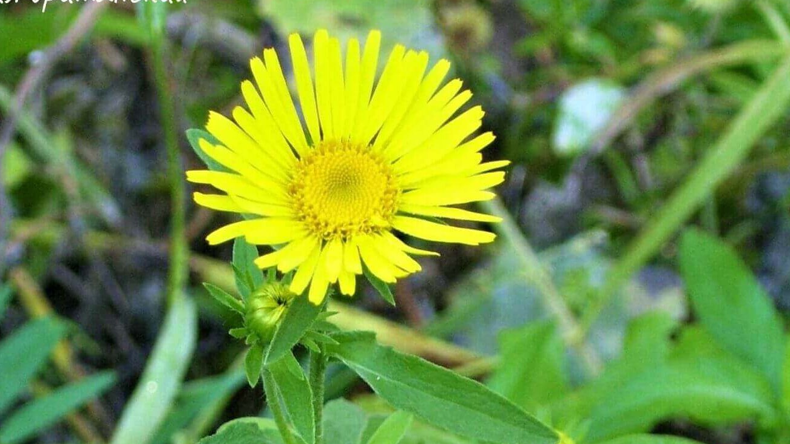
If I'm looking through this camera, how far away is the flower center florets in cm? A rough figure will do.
14 cm
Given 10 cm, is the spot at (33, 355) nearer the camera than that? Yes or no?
no
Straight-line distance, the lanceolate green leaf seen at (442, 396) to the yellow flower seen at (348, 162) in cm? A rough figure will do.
3 cm
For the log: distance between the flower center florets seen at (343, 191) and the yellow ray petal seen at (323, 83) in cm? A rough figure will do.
1 cm
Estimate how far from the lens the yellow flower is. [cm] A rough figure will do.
14 cm
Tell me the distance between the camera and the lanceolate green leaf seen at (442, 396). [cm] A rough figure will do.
13 cm
